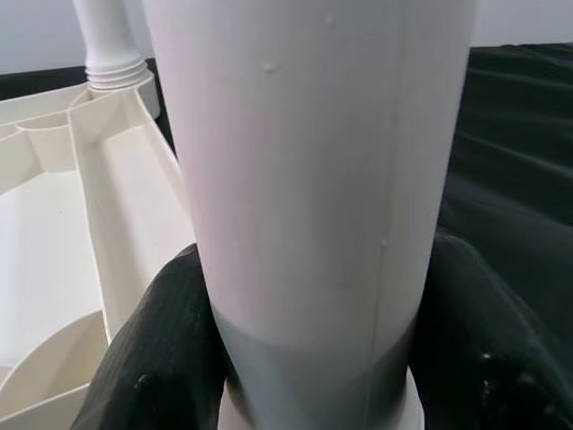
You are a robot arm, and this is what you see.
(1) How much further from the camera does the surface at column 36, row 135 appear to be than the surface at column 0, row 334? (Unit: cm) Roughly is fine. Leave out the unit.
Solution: 12
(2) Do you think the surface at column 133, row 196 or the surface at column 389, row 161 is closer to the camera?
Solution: surface at column 389, row 161
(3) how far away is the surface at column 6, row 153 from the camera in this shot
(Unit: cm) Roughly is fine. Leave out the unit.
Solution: 28
